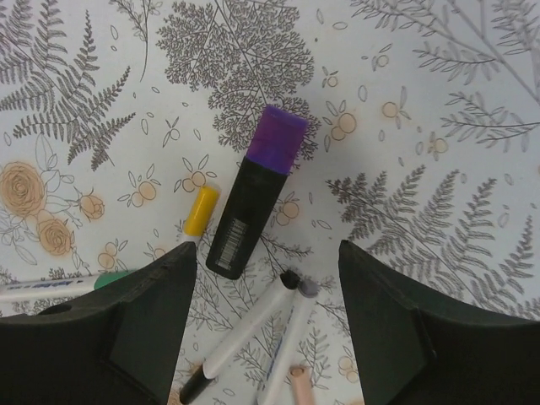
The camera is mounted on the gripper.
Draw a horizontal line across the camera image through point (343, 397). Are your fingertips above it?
Yes.
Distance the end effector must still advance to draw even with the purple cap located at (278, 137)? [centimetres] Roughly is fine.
About 6 centimetres.
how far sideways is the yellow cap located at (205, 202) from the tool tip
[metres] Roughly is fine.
Should be 0.04 metres to the left.
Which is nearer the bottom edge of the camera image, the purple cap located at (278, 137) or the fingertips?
The fingertips are nearer the bottom of the camera image than the purple cap located at (278, 137).
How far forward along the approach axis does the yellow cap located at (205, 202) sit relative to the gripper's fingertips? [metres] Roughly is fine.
It's 0.05 metres.
